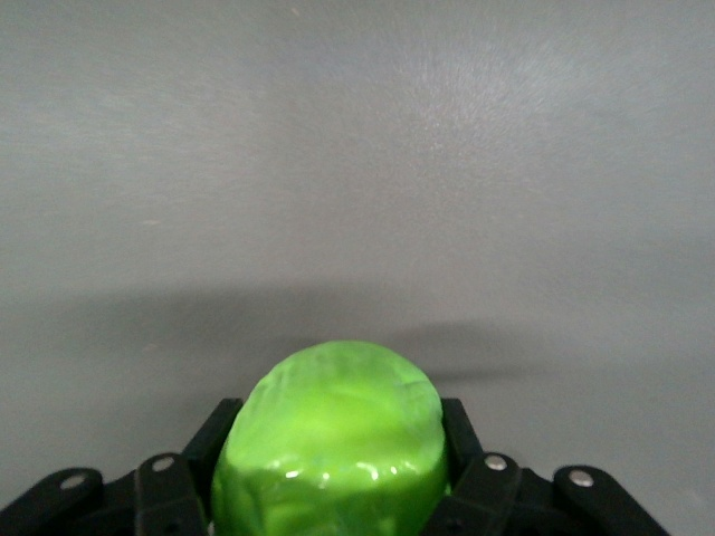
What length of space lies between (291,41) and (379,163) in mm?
66

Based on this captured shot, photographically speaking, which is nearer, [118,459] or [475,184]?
[475,184]

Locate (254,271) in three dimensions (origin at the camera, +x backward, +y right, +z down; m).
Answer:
(-0.205, -0.050, 0.001)

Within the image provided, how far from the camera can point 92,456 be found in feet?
0.723

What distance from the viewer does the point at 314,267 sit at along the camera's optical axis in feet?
0.671

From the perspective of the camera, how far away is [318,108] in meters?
0.195

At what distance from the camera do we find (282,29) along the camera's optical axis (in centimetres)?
19.0

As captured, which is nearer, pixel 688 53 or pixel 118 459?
pixel 688 53

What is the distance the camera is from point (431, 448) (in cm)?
11.6

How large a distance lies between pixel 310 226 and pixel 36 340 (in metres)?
0.148

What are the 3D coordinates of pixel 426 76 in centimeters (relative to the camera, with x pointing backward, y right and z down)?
(-19.2, 2.9, -8.6)

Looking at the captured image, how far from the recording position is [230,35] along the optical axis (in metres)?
0.191

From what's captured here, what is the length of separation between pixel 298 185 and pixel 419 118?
6.3 cm

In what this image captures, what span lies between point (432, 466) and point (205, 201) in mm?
152

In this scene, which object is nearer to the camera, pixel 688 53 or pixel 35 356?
pixel 688 53

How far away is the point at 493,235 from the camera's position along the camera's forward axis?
0.201 metres

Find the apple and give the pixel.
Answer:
[329, 448]

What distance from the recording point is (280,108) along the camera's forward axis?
0.195 m
